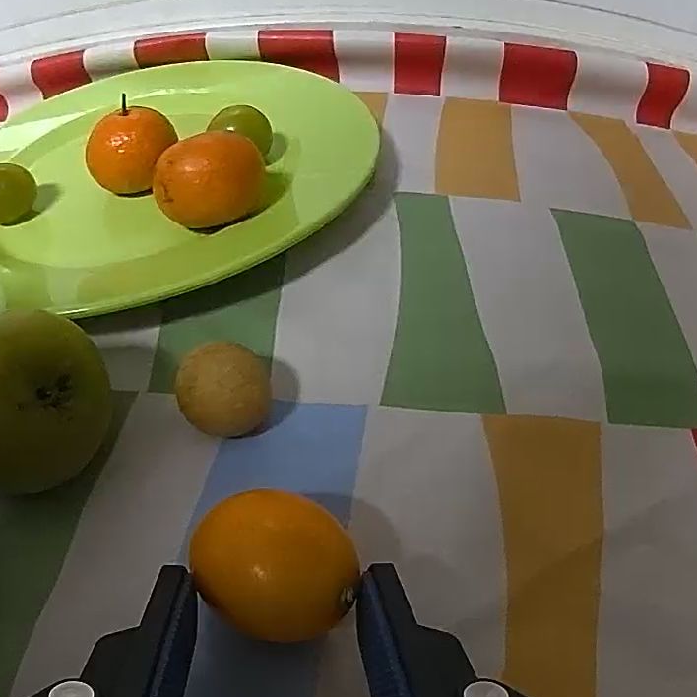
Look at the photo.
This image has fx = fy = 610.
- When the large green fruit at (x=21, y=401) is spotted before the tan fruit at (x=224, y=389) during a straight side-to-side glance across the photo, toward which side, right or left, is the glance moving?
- Right.
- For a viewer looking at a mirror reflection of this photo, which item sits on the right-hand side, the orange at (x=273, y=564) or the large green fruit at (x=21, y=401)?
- The large green fruit.
